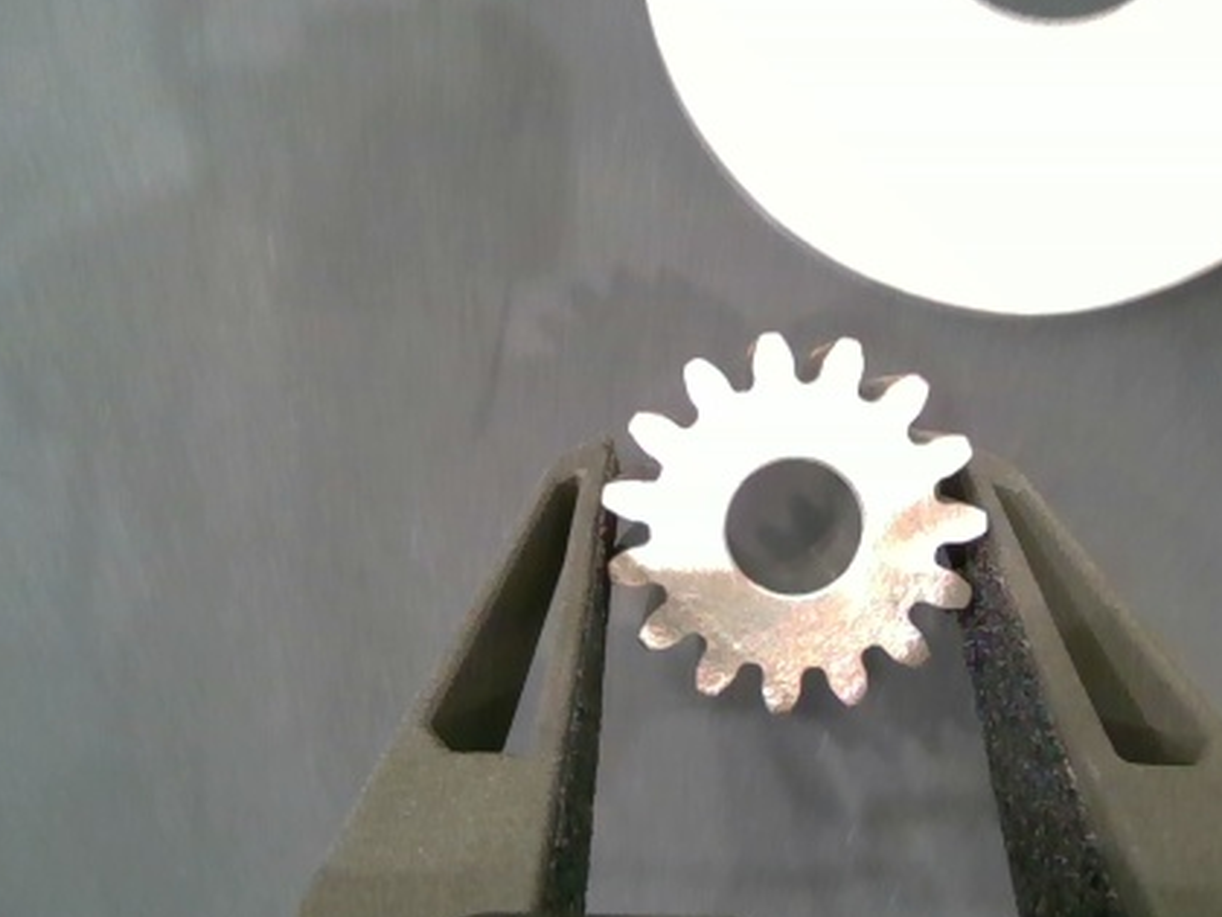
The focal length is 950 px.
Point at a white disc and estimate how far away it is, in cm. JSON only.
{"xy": [1031, 167], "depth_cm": 16.4}
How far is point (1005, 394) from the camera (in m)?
0.171
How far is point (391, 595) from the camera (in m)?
0.170
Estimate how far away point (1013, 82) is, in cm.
16.5
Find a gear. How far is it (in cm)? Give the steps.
Location: (766, 426)
Edges: (771, 335), (813, 667)
Apparent span = √((813 − 771)² + (667 − 335)²) = 335 px
Actual span ≈ 3.6 cm
Depth = focal length × actual span ÷ apparent span = 950 × 3.6 ÷ 335 = 10.2 cm
